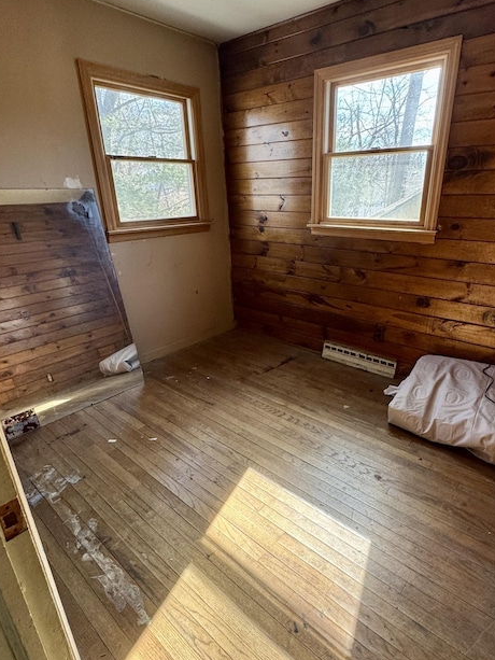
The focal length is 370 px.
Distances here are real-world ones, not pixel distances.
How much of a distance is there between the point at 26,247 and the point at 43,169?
1.61 feet

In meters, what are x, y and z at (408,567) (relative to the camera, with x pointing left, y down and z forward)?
(-0.63, 0.92, 1.37)

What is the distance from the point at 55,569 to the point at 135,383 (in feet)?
4.73

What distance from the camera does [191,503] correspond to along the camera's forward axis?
1743 millimetres

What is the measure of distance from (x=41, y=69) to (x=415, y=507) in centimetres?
311

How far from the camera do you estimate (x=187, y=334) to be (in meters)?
3.45

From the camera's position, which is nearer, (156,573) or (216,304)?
(156,573)

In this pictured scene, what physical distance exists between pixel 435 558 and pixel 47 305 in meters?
2.52

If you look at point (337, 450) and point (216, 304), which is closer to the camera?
point (337, 450)

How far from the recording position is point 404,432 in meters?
2.11

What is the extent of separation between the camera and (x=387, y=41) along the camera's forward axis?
2.15 meters

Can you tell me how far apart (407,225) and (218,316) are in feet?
6.42

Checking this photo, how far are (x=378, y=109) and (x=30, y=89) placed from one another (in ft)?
6.88

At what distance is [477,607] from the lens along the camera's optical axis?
121 cm

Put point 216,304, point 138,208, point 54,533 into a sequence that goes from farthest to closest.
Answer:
point 216,304 → point 138,208 → point 54,533

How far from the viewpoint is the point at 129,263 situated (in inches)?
114

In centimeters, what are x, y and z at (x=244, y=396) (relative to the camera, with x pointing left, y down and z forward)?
(1, 47, 258)

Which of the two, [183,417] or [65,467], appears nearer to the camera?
[65,467]

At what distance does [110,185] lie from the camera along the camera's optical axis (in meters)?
2.66

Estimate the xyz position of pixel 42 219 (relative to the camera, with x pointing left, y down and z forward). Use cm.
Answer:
(127, -69, 242)

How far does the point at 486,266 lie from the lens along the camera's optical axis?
82.0 inches

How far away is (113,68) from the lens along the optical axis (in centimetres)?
251

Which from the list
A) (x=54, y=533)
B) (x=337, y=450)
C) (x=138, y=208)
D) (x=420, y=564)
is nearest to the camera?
(x=420, y=564)
